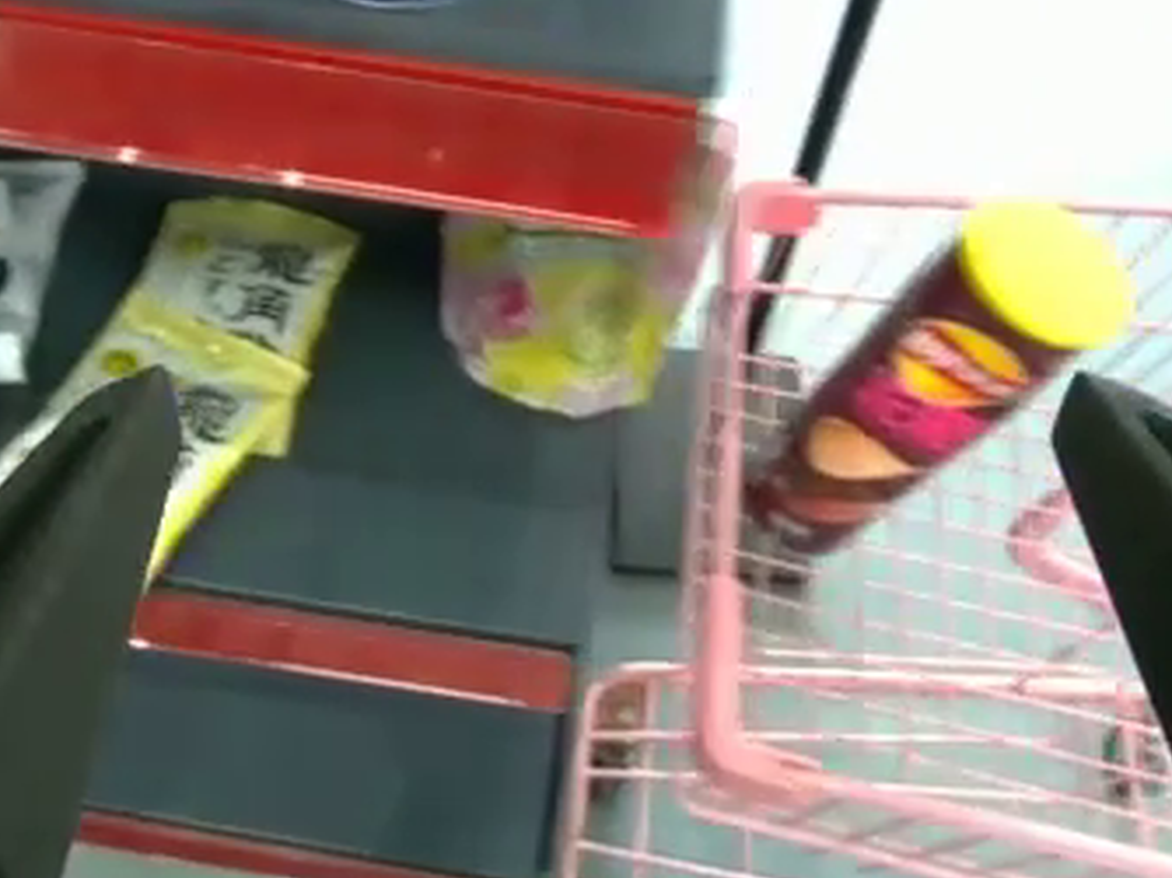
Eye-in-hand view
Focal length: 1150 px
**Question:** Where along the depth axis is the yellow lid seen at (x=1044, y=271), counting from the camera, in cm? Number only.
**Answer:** 43.5

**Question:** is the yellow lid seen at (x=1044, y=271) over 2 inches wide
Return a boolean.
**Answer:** true

